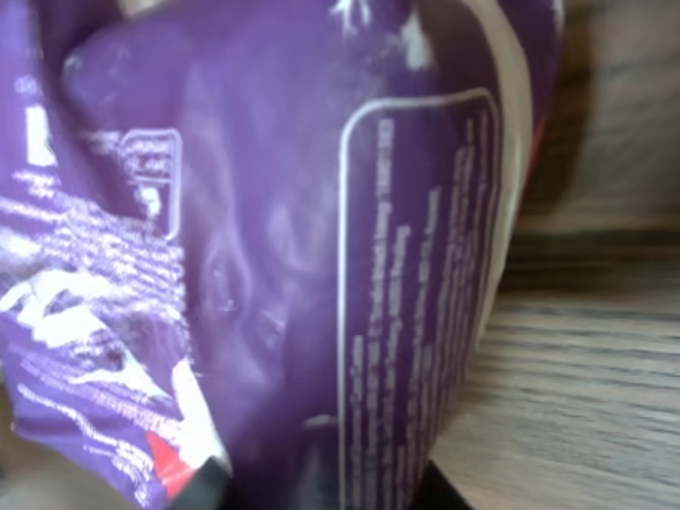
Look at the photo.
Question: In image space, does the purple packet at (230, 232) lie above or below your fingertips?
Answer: Above

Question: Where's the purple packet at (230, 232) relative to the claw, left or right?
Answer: Left

